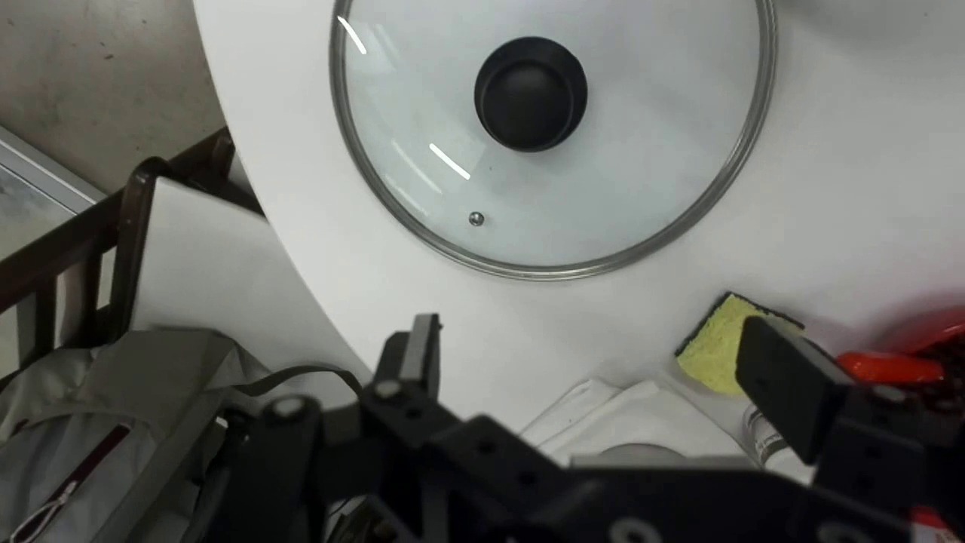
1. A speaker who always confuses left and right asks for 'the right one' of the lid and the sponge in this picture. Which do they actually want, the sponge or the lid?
the lid
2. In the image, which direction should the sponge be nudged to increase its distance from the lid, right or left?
right
